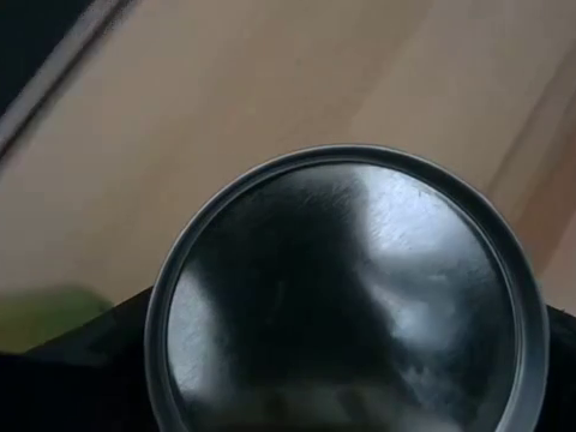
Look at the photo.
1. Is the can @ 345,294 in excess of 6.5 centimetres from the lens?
Yes
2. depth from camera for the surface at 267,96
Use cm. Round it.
Roughly 19 centimetres
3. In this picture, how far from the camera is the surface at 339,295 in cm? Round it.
Roughly 8 centimetres
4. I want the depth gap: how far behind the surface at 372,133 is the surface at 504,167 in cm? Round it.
Roughly 4 centimetres
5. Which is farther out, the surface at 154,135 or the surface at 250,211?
The surface at 154,135
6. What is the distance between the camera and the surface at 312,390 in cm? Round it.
Roughly 8 centimetres
